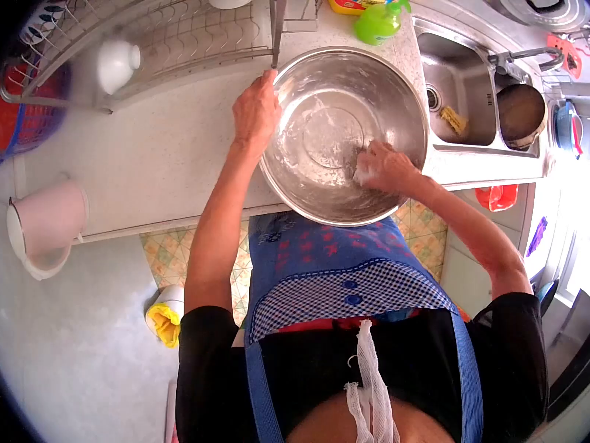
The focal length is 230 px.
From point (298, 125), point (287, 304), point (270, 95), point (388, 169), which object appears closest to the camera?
point (287, 304)

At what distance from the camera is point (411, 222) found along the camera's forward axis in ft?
4.699

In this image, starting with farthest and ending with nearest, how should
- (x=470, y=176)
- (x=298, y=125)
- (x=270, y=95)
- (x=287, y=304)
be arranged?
(x=470, y=176) → (x=298, y=125) → (x=270, y=95) → (x=287, y=304)

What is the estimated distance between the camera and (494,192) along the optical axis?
736 mm

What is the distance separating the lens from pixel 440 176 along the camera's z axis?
18.88 inches

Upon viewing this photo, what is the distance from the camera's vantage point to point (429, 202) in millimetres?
296

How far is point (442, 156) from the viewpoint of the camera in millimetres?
465

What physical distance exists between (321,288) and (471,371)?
0.592 feet

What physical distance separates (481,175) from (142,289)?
174.0 cm

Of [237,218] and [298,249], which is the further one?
[298,249]

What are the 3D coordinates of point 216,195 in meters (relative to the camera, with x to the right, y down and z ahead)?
(-0.104, -0.034, 0.287)

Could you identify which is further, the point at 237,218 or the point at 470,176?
the point at 470,176

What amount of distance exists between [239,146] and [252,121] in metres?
0.038

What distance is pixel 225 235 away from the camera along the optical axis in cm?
29.0

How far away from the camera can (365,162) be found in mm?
402

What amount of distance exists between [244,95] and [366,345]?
0.321m

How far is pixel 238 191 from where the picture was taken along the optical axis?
292 millimetres

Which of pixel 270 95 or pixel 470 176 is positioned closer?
pixel 270 95

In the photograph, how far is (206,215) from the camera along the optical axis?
0.288m

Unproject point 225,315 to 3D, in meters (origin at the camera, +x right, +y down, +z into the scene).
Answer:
(-0.092, 0.121, 0.267)

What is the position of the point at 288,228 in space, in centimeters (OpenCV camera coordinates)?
(-1.2, 1.2, 41.5)

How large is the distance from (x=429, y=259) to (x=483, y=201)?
1.034m

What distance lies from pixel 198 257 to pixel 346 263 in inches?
7.47
